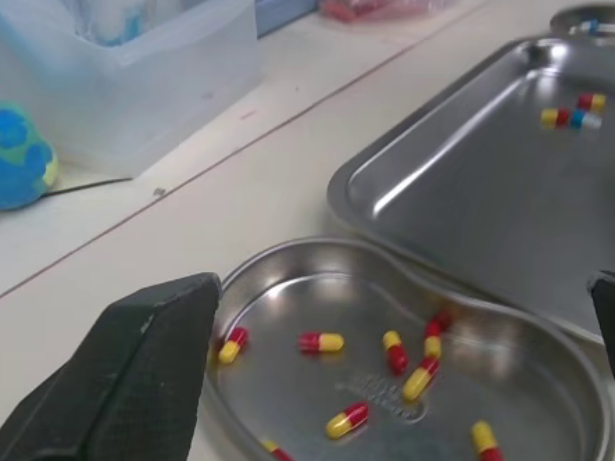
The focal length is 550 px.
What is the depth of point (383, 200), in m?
0.331
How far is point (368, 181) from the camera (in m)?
0.326
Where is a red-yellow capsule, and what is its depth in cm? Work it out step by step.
Position in the image: (238, 338)
Opposite edges: (222, 361), (244, 329)
Span in the image = sqrt((244 - 222)^2 + (361 - 329)^2) = 39 px
True span ≈ 1.8 cm
Distance = focal length * true span / span in the image = 550 * 1.8 / 39 = 25.4 cm
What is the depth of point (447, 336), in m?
0.251
